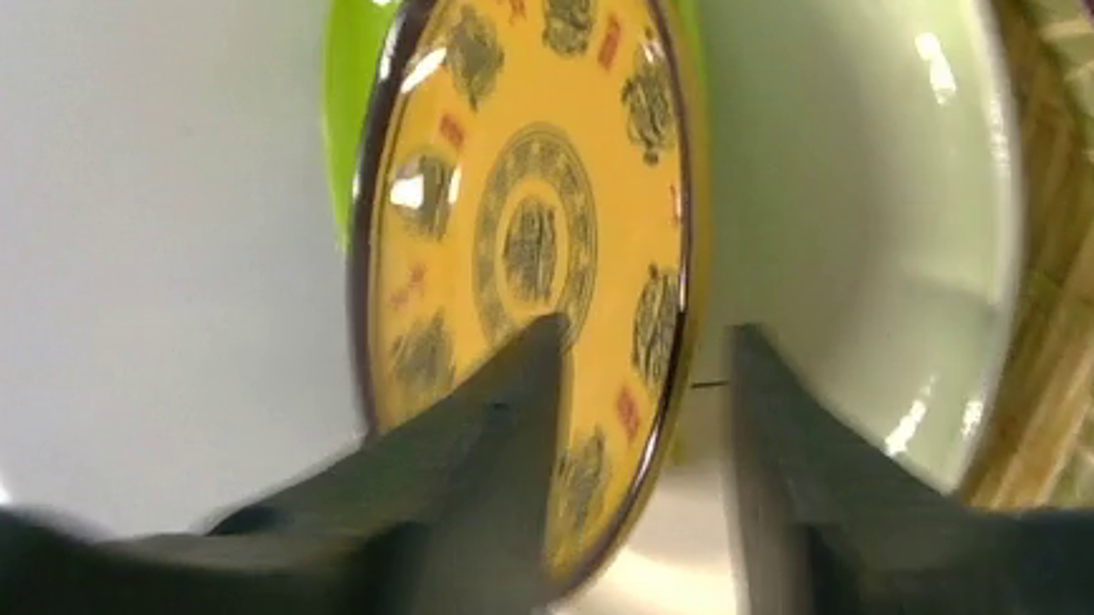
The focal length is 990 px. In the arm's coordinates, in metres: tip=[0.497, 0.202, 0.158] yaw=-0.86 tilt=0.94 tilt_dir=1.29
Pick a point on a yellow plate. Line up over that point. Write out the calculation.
Yellow plate: at (520, 250)
Where the gripper would land: (809, 288)
Offset right in the picture ≈ -0.063 m
Offset up in the picture ≈ 0.002 m
Picture right, in the arm's axes = (cos(yaw), sin(yaw)) = (cos(-0.86), sin(-0.86)) = (0.652, -0.758)
Picture up, in the arm's axes = (-sin(yaw), cos(yaw)) = (0.758, 0.652)
Move = offset right × picture right + offset up × picture up = -0.063 × (0.652, -0.758) + 0.002 × (0.758, 0.652) = (-0.040, 0.049) m
Target = tip + move = (0.497, 0.202) + (-0.040, 0.049) = (0.457, 0.251) m
Length of the move = √((-0.040)² + 0.049²) = 0.063 m
Lined up before moving (within 0.02 m)? 0.063 ≥ 0.02, so no
